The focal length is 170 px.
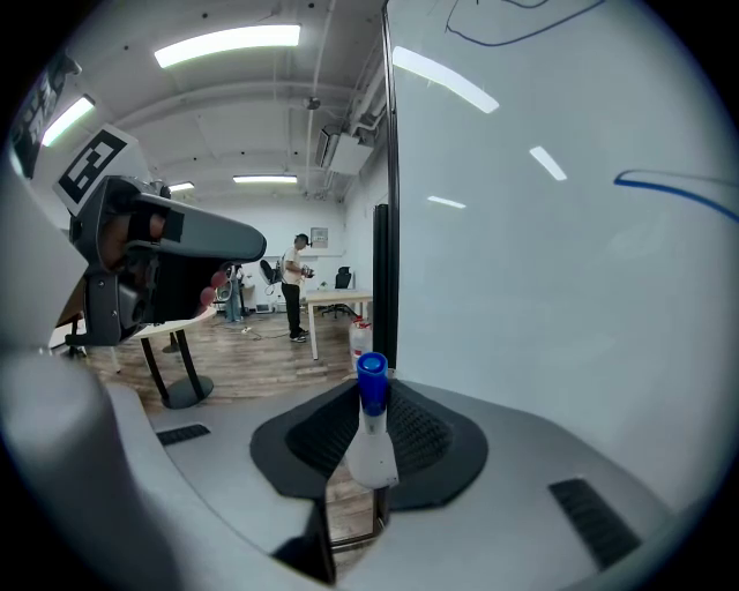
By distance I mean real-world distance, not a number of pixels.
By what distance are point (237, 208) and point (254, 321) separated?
2.81m

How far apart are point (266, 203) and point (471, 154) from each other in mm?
4915

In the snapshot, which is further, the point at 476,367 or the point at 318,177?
the point at 318,177

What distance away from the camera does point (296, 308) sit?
250.1 centimetres

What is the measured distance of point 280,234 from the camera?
389.6 centimetres

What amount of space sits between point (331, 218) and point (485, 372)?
4707 millimetres

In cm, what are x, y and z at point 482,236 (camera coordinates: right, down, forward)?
(5.7, -2.9, 7.9)

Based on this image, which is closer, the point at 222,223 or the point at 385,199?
the point at 222,223

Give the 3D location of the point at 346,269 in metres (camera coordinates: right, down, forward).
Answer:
(-0.545, -0.508, 3.823)

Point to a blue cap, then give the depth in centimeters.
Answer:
(372, 388), 9.6 centimeters

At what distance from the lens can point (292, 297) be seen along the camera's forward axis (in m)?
2.41

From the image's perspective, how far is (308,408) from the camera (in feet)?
0.23

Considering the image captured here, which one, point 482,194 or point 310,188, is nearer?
point 482,194

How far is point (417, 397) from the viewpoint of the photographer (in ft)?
0.26

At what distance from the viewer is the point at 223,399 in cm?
122.6

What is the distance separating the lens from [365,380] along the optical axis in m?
0.10

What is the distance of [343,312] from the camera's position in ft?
13.98

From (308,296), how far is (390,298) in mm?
2274
